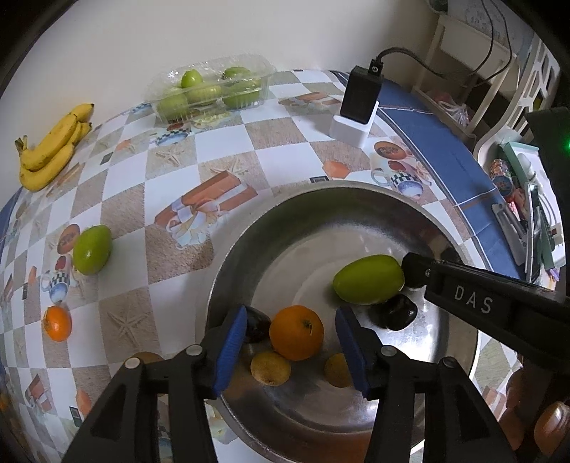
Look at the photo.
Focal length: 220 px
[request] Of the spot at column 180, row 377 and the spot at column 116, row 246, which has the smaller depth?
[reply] The spot at column 180, row 377
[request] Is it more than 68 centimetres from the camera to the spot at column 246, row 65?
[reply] No
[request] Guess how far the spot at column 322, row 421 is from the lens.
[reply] 13 centimetres
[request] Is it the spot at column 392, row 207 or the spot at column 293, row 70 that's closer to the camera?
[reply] The spot at column 392, row 207
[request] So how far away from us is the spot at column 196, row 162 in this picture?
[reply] 22 centimetres
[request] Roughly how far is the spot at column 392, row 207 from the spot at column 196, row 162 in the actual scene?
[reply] 21 centimetres
